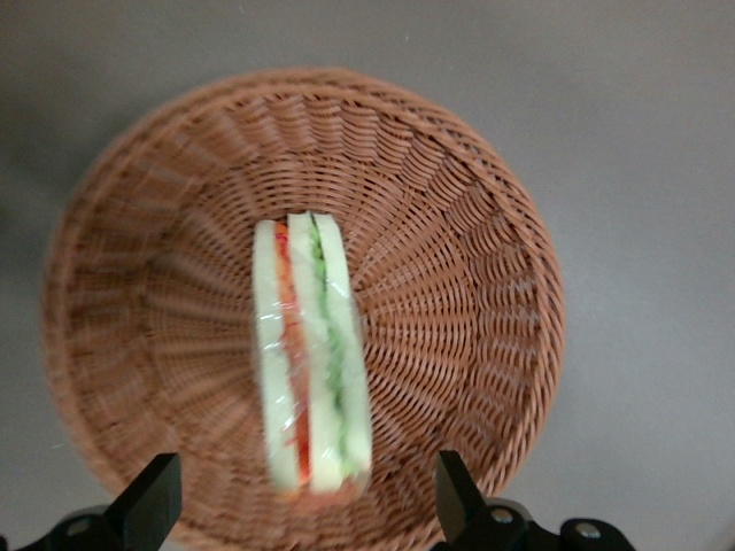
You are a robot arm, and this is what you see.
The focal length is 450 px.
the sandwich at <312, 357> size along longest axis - 156 millimetres
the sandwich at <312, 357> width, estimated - 54 millimetres
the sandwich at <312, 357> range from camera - 224 millimetres
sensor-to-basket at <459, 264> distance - 278 millimetres
